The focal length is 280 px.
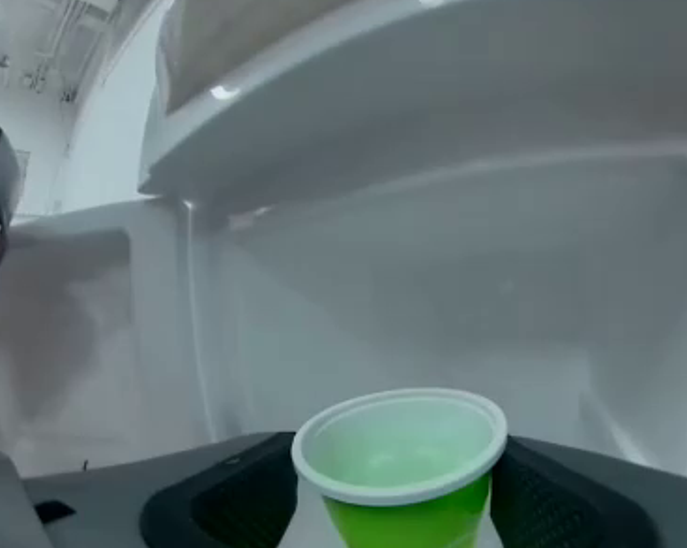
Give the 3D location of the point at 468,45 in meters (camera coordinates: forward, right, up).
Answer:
(0.068, 0.034, 0.070)

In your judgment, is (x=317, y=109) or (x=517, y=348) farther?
(x=517, y=348)

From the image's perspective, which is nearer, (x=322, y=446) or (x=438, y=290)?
(x=322, y=446)

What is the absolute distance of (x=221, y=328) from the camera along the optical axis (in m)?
0.172

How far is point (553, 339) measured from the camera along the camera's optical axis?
19.4 cm

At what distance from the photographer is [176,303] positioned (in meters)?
0.166

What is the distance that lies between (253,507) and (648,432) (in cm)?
26.0

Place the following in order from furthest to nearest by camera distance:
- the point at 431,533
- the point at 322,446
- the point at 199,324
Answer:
the point at 199,324 > the point at 322,446 > the point at 431,533

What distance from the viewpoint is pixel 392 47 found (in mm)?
72

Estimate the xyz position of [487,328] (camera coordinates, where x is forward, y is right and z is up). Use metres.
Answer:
(0.225, 0.126, -0.047)

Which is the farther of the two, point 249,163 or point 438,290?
point 438,290

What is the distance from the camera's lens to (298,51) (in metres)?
0.082

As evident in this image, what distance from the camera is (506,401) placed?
0.699 ft

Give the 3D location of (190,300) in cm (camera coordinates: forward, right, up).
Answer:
(16.8, -9.4, -1.5)

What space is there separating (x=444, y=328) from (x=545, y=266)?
10.5 centimetres

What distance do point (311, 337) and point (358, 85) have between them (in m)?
0.168

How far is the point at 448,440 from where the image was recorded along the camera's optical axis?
83 mm

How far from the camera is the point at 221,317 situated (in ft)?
0.562

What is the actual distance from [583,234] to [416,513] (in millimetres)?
198

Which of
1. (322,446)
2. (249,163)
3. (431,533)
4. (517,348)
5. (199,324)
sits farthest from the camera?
(517,348)

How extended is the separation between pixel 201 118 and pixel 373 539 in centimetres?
16.2

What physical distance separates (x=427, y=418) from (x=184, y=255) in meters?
0.163

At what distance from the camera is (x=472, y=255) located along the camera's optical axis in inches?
8.56
